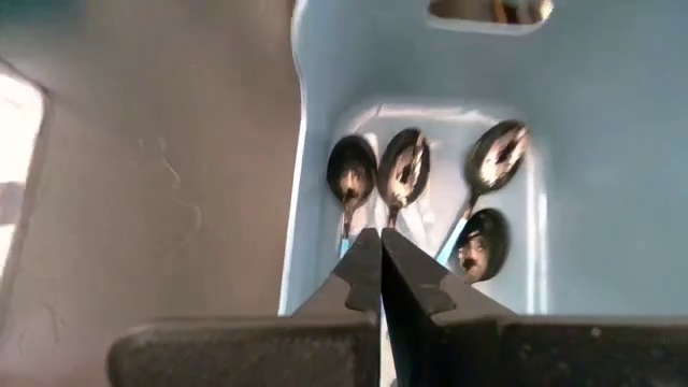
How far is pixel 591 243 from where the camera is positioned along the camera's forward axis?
0.213 meters

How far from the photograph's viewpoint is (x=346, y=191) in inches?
8.56

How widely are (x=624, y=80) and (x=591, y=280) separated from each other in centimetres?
11.7

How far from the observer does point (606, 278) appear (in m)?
0.204

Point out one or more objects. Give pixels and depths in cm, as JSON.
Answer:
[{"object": "blue-grey bin", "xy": [323, 128], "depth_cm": 19.8}]

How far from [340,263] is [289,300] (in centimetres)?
7.6

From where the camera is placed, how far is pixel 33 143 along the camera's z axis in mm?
252

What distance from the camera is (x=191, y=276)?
234 millimetres

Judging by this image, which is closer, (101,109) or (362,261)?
(362,261)

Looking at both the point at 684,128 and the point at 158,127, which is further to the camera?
the point at 158,127

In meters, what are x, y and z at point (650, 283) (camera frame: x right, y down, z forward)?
(0.160, 0.046, 0.178)

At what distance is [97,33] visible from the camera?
0.879 ft

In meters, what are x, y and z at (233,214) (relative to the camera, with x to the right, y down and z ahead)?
(-0.075, 0.014, 0.242)

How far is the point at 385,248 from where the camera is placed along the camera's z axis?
0.295ft

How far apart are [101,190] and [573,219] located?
32.1 centimetres

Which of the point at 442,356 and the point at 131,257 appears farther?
the point at 131,257

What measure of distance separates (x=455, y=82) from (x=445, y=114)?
2.5cm

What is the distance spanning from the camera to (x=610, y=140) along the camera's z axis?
0.638ft
